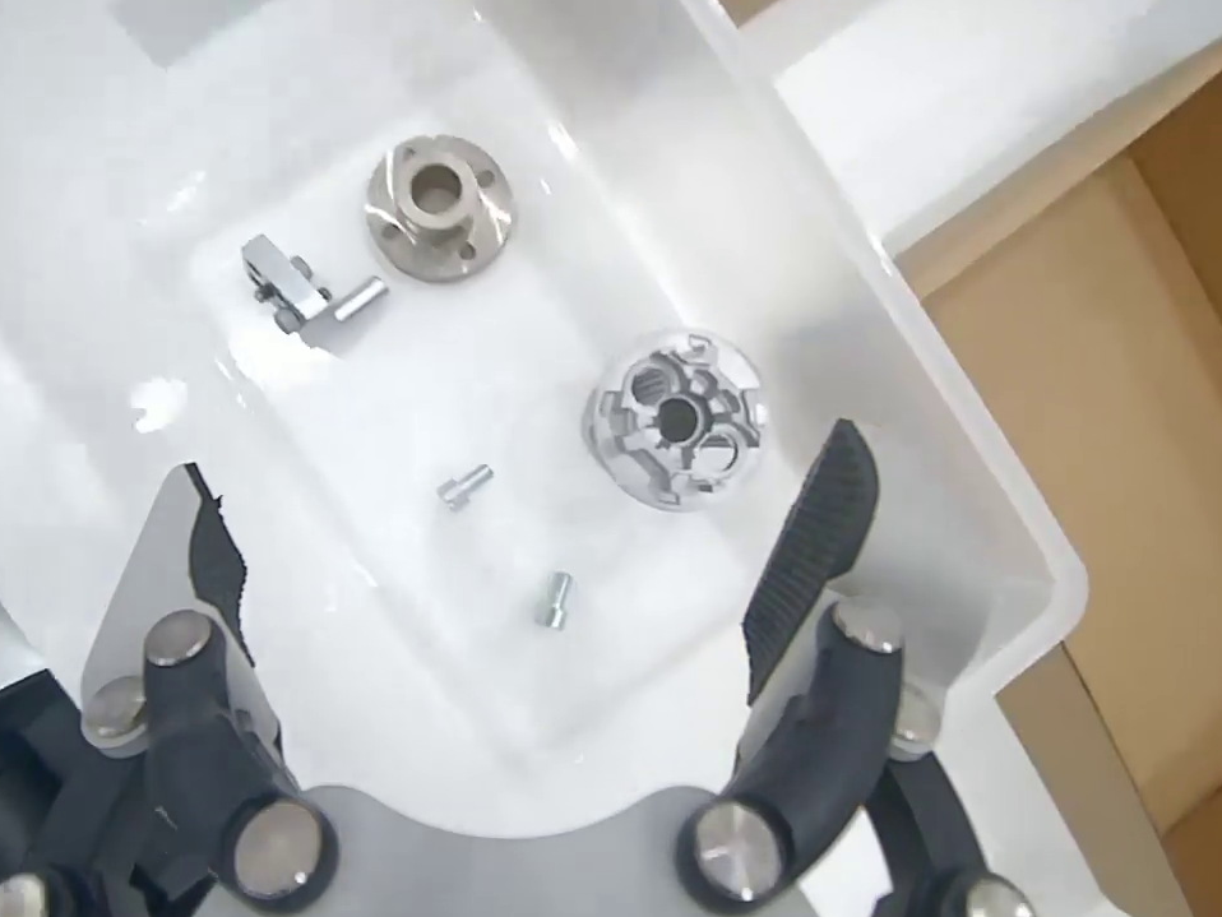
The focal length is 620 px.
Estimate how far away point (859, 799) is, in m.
0.065
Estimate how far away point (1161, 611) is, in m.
0.268
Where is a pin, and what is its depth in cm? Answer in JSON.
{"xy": [364, 300], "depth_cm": 23.0}
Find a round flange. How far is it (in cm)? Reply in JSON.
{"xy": [436, 217], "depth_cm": 22.4}
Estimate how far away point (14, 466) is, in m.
0.225
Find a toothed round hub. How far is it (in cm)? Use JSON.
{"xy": [679, 432], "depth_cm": 19.3}
